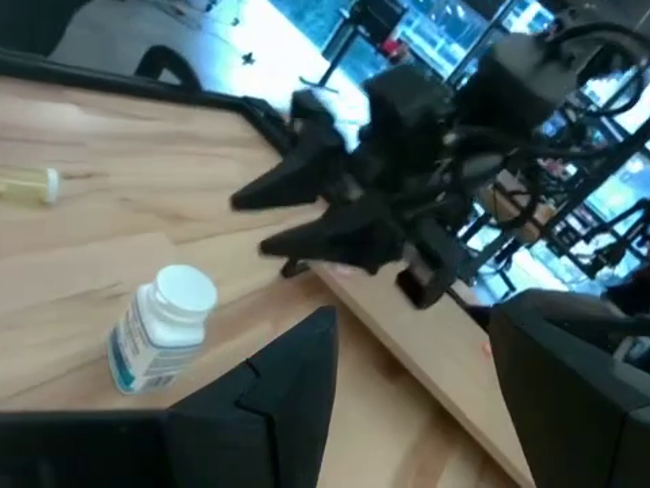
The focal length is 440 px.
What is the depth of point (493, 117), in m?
0.29
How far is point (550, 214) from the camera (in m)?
2.06
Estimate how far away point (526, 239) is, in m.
1.78
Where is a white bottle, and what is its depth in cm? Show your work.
Pixel: (160, 330)
Endpoints: (123, 393), (197, 268)
Span in pixels = √((197 − 123)² + (393 − 268)²) = 145 px
Real span ≈ 9.5 cm
Distance from the camera = focal length × real span / span in pixels = 440 × 9.5 / 145 = 28.8 cm
